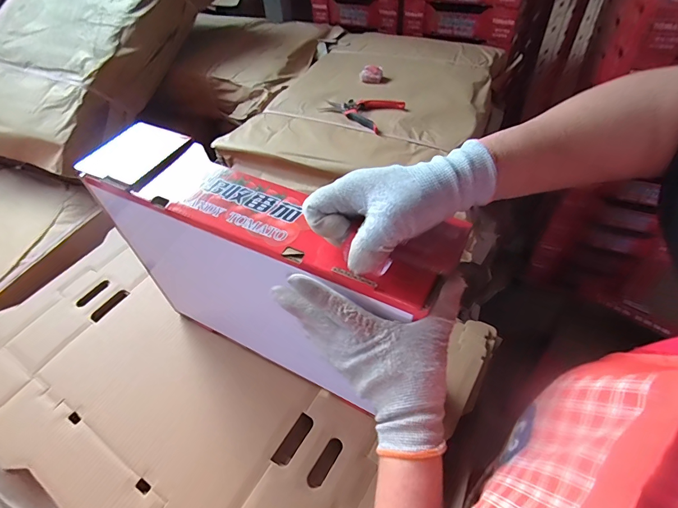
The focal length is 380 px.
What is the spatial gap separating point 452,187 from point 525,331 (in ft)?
5.166

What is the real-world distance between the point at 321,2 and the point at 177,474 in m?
1.580

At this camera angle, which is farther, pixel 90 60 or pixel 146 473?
pixel 90 60

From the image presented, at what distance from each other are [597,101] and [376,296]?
0.212 m

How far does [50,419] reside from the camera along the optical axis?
1.744ft

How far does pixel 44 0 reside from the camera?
3.338 feet

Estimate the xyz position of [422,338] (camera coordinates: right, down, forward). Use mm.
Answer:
(63, 64, 282)

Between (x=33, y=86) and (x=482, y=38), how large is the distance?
1.334 m

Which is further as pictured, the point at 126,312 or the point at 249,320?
the point at 126,312

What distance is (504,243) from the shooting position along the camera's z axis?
56.84 inches

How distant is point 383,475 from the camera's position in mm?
266

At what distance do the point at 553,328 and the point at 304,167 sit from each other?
1.375 meters

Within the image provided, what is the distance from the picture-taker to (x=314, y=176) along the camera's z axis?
0.718 metres

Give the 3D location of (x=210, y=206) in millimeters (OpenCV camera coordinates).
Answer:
(-124, -46, 361)

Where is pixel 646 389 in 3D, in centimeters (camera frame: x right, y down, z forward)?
(15.3, 6.7, 18.7)

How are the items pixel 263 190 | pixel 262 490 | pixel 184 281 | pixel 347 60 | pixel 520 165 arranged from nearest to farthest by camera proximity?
pixel 520 165, pixel 263 190, pixel 262 490, pixel 184 281, pixel 347 60

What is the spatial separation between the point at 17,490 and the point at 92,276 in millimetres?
341

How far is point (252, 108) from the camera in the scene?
3.192ft

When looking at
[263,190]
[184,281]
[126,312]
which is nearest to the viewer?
[263,190]

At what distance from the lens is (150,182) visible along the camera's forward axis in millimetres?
392

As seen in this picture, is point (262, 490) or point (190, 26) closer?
point (262, 490)

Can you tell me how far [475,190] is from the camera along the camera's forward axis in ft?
0.877

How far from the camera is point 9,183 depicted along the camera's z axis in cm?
92.6
